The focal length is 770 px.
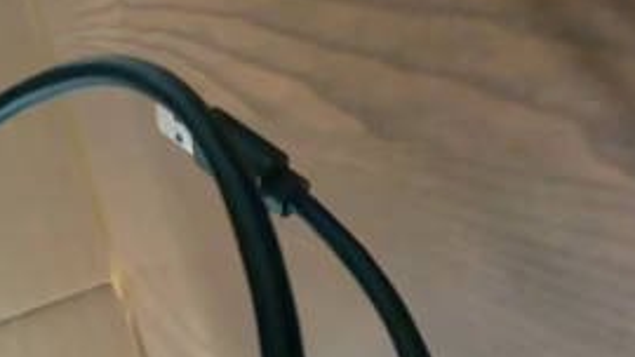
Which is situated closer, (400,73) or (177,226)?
(400,73)

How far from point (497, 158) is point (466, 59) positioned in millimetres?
22

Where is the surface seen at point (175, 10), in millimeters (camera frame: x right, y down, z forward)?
(-65, -76, 346)

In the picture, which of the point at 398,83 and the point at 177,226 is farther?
the point at 177,226

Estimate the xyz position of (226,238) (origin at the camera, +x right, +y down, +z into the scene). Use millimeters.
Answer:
(-47, 31, 392)

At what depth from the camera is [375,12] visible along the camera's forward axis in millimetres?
199

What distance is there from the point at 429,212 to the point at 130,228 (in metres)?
0.512

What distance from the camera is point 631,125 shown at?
0.140 metres

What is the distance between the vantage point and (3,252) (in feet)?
2.683

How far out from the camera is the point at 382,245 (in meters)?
0.235

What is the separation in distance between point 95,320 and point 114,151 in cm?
33.7

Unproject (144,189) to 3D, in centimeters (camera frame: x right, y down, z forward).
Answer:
(-12.7, 0.8, 55.1)

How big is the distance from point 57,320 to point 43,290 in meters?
0.043

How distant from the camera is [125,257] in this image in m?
0.769

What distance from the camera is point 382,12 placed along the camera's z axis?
0.641ft

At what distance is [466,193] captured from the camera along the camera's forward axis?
7.41 inches

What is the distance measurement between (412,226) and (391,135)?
26mm

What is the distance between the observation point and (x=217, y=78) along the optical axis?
321 mm

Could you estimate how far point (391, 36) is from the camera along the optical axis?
0.195 metres
